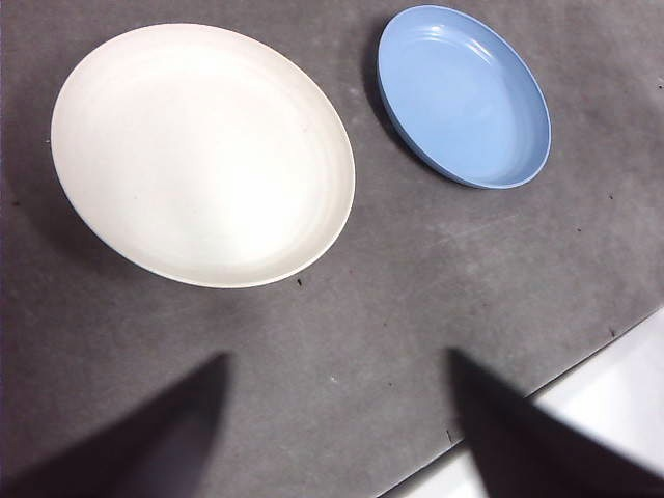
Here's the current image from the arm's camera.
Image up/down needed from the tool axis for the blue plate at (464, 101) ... up
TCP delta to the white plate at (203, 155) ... left 10.0 cm, up 1.5 cm and forward 24.2 cm
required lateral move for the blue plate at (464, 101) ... right
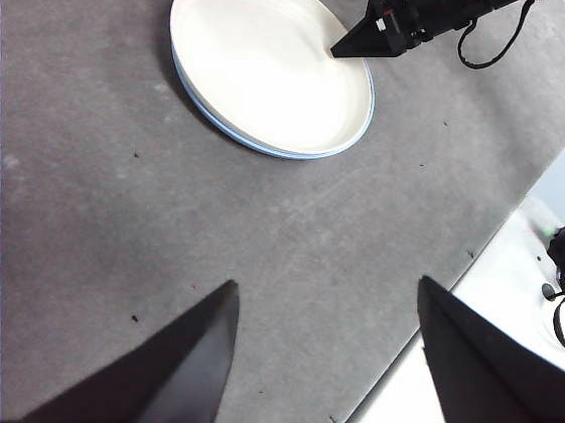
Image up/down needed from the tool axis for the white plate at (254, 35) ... up
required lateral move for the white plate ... left
